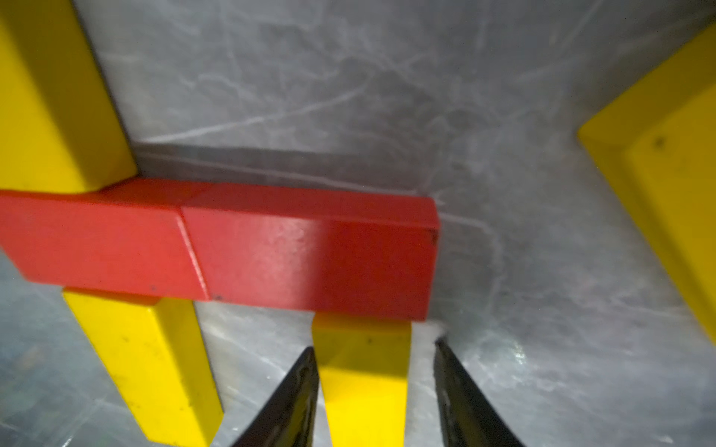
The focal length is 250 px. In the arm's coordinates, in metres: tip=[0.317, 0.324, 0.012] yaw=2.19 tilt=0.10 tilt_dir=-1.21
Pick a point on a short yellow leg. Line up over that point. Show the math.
Short yellow leg: at (364, 371)
Spot straight below the gripper: (366, 362)
Offset right in the image ≈ 0.000 m
Offset up in the image ≈ 0.011 m, ignoring height (the point only appears below the landing spot because of the viewpoint)
Image right, in the arm's axes = (cos(yaw), sin(yaw)) = (cos(2.19), sin(2.19)) = (-0.580, 0.814)
Image up, in the arm's axes = (-sin(yaw), cos(yaw)) = (-0.814, -0.580)
Move = offset right × image right + offset up × image up = 0.000 × (-0.580, 0.814) + 0.011 × (-0.814, -0.580) = (-0.009, -0.006) m
Target = tip + move = (0.317, 0.324) + (-0.009, -0.006) = (0.308, 0.318) m
Length of the move = √((-0.009)² + (-0.006)²) = 0.011 m
Already lined up (within 0.02 m)? 0.011 < 0.02, so yes
